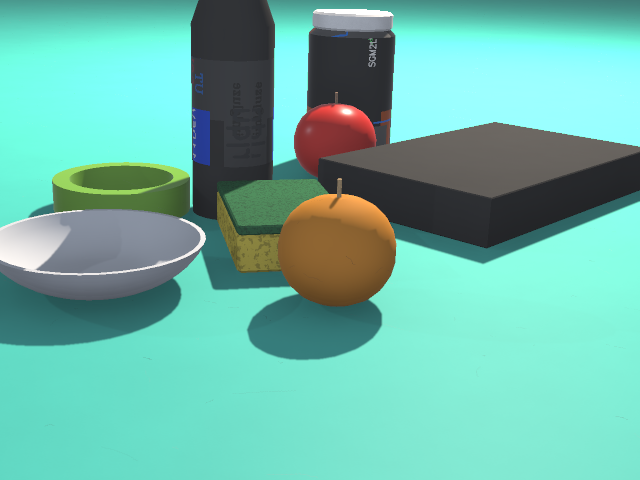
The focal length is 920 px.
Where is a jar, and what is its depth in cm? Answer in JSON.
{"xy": [353, 63], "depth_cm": 81.6}
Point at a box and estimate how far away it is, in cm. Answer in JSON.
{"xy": [485, 179], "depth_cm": 66.8}
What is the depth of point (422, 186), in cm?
65.5
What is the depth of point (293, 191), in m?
0.64
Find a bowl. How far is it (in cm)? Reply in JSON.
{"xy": [97, 252], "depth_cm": 57.8}
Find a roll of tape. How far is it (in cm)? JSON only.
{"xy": [123, 179], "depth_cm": 72.7}
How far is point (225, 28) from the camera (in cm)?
63.2
